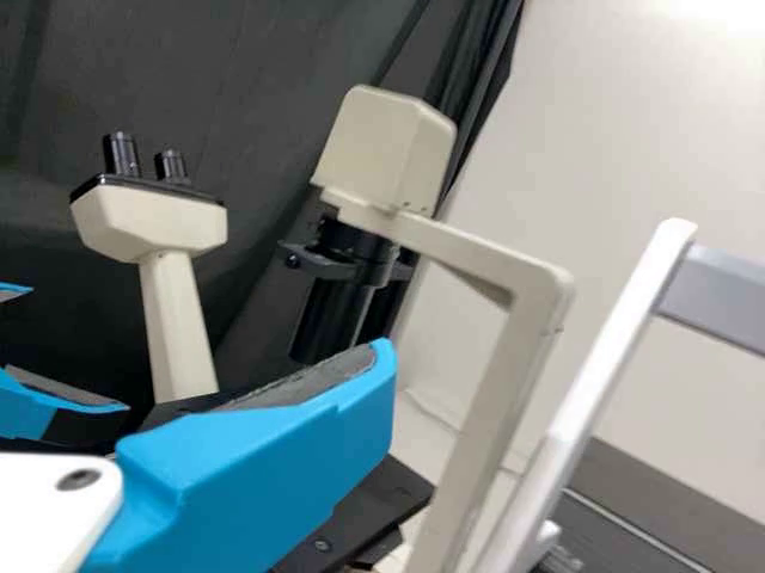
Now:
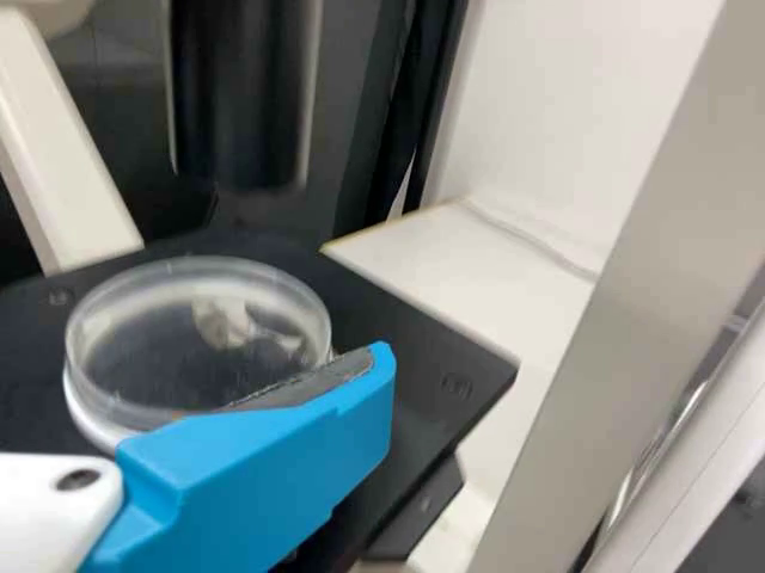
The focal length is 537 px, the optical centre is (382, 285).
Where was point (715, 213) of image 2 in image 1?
[497, 396]
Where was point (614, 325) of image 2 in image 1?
[469, 434]
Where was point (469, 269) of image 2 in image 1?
[405, 450]
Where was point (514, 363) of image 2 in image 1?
[435, 486]
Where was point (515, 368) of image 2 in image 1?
[435, 489]
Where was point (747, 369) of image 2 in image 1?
[533, 474]
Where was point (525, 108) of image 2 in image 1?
[457, 329]
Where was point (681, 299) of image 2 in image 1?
[489, 425]
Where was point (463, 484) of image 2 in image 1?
[402, 542]
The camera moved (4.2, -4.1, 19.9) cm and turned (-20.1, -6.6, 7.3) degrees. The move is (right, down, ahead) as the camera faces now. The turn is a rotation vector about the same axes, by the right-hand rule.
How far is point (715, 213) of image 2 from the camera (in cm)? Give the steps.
Same point in image 1: (497, 396)
Lens distortion: small
Without the rotation = (497, 396) rotated by (20.1, 6.6, -7.3) degrees = (565, 186)
Disparity in x = 565 - 715 = -150 px
Pixels from centre = 565 - 382 = 183 px
Depth = (focal length * move right - pixels from centre * move ahead) / disparity = (537 * 4.2 - 183 * 19.9) / (-150) = (2255.4 - 3641.7) / (-150) = -1386.3 / (-150) = 9.2 cm
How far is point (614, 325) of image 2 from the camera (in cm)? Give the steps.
Same point in image 1: (469, 434)
Lens distortion: small
Without the rotation = (469, 434) rotated by (20.1, 6.6, -7.3) degrees = (537, 227)
Disparity in y = 227 - 325 = -98 px
Pixels from centre = 227 - 285 = -58 px
Depth = (focal length * move down - pixels from centre * move ahead) / disparity = (537 * (-4.1) - (-58) * 19.9) / (-98) = (-2201.7 - (-1154.2)) / (-98) = -1047.5 / (-98) = 10.7 cm
